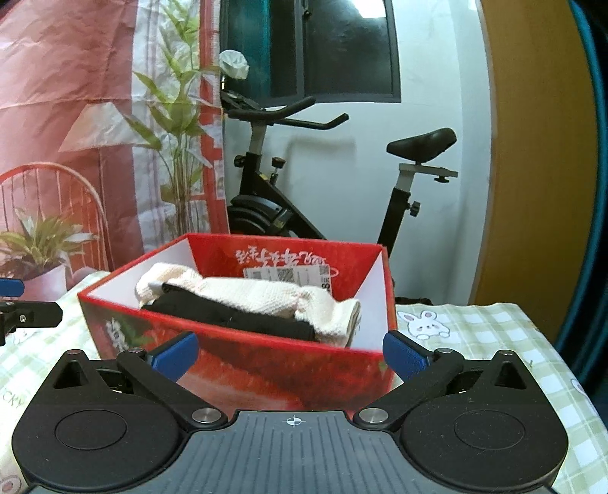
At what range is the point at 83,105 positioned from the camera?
472mm

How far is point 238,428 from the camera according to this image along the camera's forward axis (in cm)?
5.3

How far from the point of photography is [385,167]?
1.140 m

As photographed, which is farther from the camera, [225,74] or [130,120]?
[225,74]

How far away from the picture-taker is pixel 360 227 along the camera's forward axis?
127.2 centimetres

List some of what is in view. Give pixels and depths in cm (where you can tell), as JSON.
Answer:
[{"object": "black garment", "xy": [228, 317]}, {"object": "exercise bike", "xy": [395, 215], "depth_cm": 91.8}, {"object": "cream knit cloth", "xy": [266, 295], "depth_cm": 31.3}]

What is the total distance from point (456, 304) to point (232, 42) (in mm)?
1893

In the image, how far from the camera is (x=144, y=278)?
320 mm

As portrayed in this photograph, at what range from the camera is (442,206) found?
1.088m

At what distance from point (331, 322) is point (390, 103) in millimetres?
1139

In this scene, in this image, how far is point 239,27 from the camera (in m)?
1.313

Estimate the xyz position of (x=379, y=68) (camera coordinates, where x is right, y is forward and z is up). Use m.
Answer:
(0.432, 1.093, 0.963)

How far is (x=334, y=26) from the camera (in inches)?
42.56

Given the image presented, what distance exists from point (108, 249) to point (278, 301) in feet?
1.962

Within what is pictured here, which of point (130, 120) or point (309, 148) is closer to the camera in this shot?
point (130, 120)

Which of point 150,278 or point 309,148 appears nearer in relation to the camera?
point 150,278

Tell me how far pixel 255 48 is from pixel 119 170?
130.5 cm

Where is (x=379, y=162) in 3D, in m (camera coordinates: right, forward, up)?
(0.387, 1.144, 0.454)
